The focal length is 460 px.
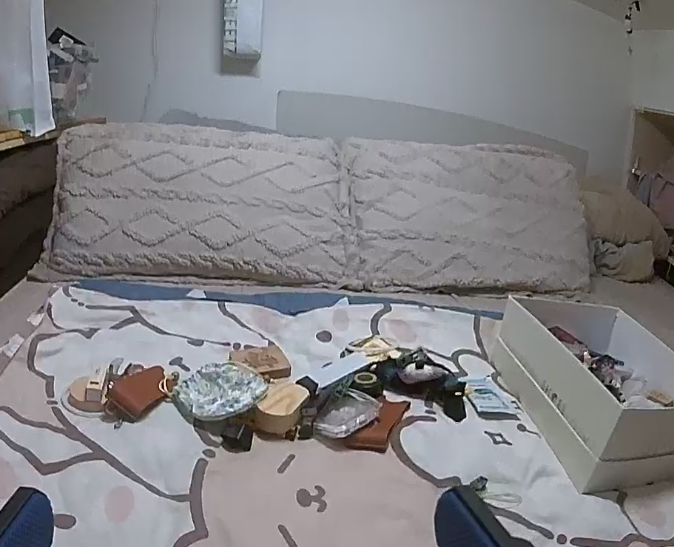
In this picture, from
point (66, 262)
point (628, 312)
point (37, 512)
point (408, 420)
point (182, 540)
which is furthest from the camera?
point (628, 312)

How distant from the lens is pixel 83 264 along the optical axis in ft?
2.64

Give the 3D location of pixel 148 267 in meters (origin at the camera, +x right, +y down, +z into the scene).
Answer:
(-0.369, -0.019, 0.844)

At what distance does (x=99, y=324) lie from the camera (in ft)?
2.04

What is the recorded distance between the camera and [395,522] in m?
0.37

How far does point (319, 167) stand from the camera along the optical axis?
1.03 m

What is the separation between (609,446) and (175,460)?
0.47 metres

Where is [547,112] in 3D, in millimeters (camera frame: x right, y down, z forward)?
(788, -611, 1476)

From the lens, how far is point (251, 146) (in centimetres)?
98.9

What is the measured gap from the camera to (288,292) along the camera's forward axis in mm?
812

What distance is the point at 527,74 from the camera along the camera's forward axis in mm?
1423

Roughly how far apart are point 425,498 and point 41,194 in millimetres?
886

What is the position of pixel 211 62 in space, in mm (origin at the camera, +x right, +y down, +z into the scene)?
(-355, -683, 1291)

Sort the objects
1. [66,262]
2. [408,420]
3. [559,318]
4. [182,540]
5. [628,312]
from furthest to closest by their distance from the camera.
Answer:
[628,312], [66,262], [559,318], [408,420], [182,540]

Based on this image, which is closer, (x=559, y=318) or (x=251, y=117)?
(x=559, y=318)

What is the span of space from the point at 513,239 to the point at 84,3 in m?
1.46

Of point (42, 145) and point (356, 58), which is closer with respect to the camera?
point (42, 145)

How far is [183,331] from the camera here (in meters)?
0.66

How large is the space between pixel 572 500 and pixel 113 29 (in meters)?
1.62

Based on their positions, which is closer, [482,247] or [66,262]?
[66,262]

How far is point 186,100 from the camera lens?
1325 mm

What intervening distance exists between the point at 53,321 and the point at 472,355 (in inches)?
25.86

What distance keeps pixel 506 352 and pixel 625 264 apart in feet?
3.07
